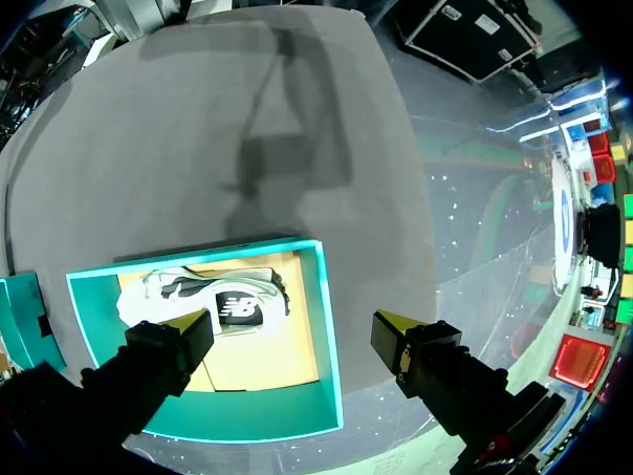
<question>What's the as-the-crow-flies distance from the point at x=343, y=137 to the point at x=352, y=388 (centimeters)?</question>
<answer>51.2</answer>
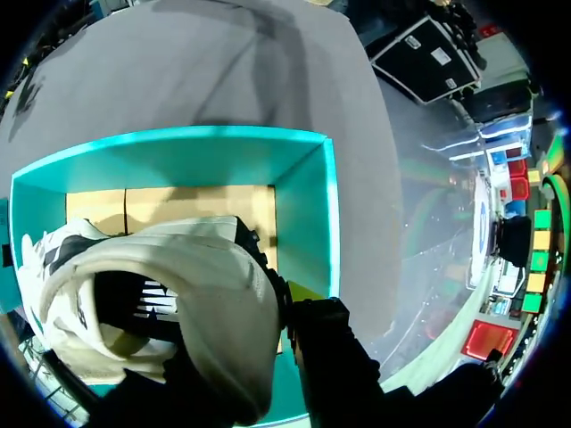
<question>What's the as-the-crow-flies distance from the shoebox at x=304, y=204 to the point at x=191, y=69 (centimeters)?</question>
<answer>30.0</answer>
